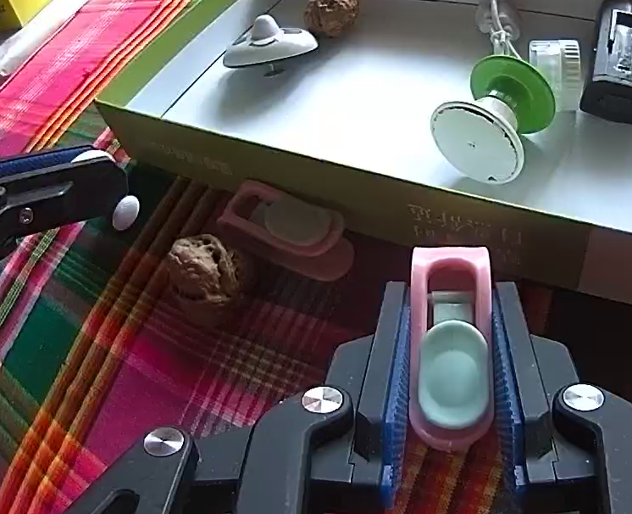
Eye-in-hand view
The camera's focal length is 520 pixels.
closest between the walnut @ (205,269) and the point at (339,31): The walnut @ (205,269).
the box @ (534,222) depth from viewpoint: 5 inches.
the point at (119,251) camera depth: 8 inches.
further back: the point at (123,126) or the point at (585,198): The point at (123,126).
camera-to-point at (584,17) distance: 8 inches.
